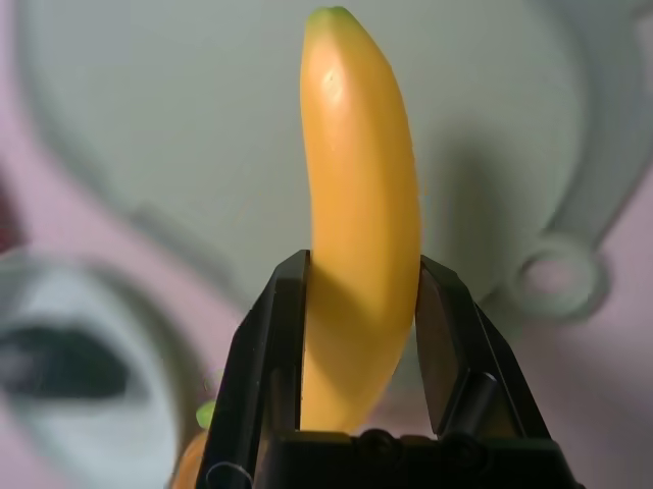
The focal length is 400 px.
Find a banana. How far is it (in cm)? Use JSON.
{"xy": [361, 289], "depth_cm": 11.0}
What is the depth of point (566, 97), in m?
0.14
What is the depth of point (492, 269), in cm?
16.7
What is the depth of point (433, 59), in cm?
15.5
